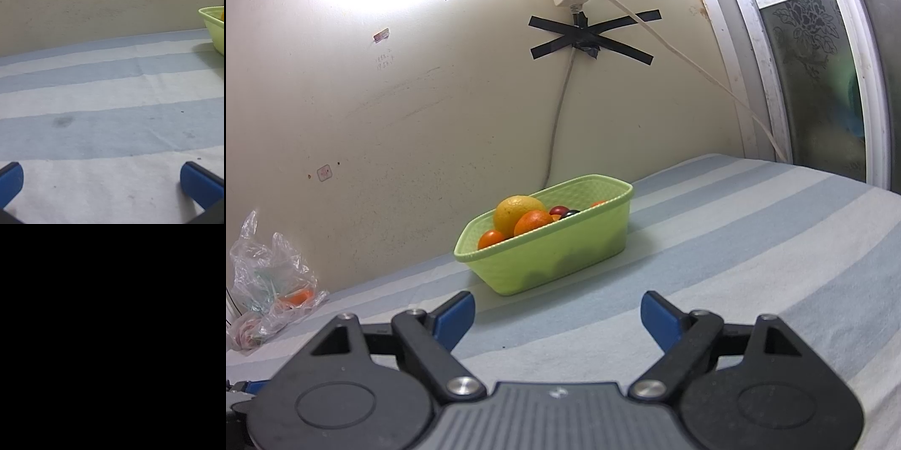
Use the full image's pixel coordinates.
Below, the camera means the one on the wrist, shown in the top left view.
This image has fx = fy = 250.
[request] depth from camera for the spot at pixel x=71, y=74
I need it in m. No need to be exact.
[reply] 0.32 m
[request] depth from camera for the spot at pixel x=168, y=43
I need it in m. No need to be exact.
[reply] 0.36 m
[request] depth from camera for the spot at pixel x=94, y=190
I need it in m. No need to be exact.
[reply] 0.16 m
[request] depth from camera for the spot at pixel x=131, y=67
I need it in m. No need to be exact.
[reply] 0.30 m
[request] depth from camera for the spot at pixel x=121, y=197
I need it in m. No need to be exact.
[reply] 0.15 m
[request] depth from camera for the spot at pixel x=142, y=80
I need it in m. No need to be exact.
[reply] 0.27 m
